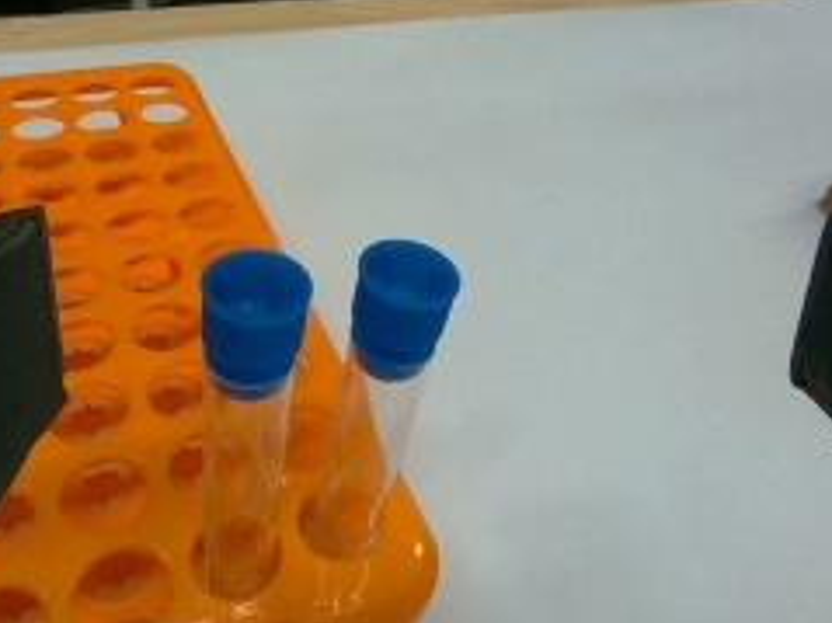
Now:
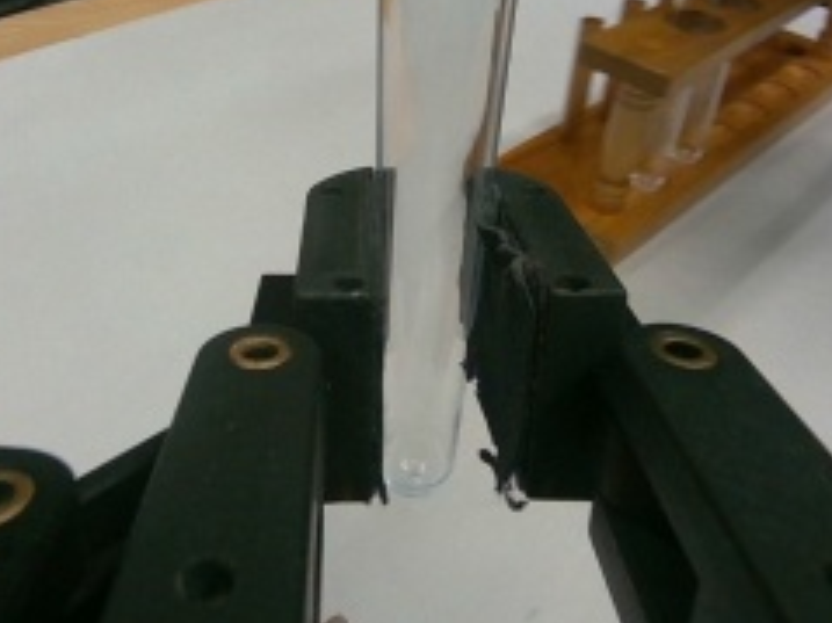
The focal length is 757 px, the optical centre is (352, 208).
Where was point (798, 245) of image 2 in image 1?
out of view
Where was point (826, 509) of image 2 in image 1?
on the gripper
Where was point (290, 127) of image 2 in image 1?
[640, 122]
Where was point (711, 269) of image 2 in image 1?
out of view
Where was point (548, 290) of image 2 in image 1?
on the gripper
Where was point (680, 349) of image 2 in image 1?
on the gripper
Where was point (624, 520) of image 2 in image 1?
on the gripper
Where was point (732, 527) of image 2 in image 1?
on the gripper
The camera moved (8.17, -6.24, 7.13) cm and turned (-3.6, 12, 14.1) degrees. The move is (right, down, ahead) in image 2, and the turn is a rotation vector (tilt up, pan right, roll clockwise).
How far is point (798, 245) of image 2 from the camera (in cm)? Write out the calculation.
Same point in image 1: out of view, so can't triangulate
Estimated depth ~ 31.2 cm
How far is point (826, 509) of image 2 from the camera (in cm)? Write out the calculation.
Same point in image 1: it moves with the camera, so can't triangulate
Estimated depth ~ 5.2 cm
